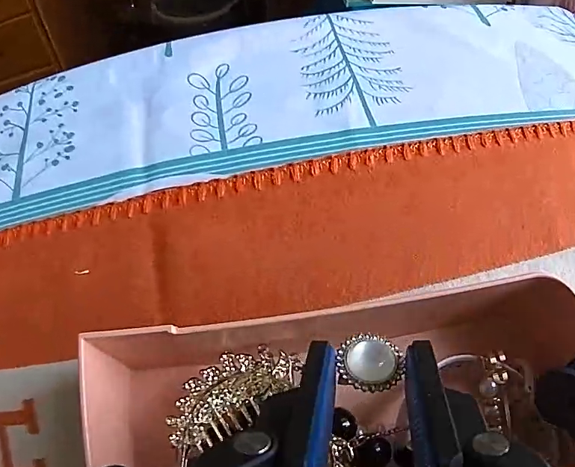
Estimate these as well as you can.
In terms of depth, which comes first from the camera: the pink tray at pixel (126, 356) or the pearl brooch at pixel (369, 361)? Answer in a sentence. Answer: Looking at the pink tray at pixel (126, 356) and the pearl brooch at pixel (369, 361), what sits nearer the lens is the pearl brooch.
Camera-to-pixel (271, 122) range? I need it in centimeters. Answer in a sentence. Answer: Along the camera's viewing axis, pixel (271, 122) is 24.6 cm out.
how far away is pixel (568, 406) from pixel (417, 86)
I need it in centimeters. Answer in a sentence. Answer: Pixel (568, 406) lies at a distance from pixel (417, 86) of about 20.2 cm.
Depth estimate for pixel (297, 360), please. I need it in centimeters. Answer in a sentence. Answer: The distance from the camera to pixel (297, 360) is 15.9 cm.
